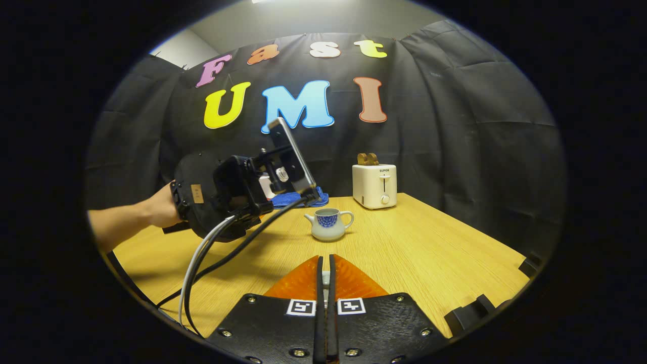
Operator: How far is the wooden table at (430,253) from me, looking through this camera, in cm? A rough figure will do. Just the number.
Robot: 23
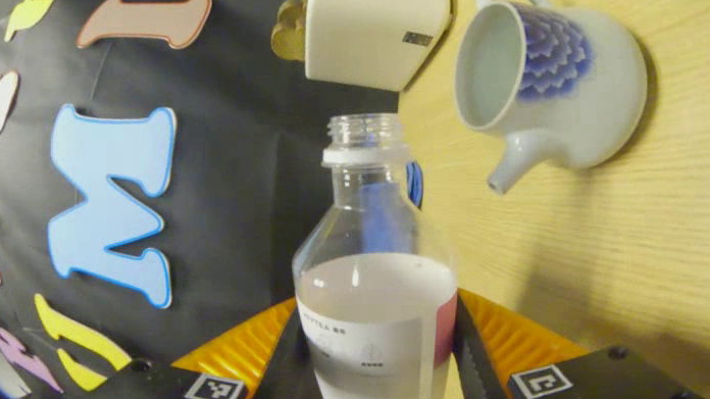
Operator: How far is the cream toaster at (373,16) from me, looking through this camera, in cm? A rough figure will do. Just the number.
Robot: 29
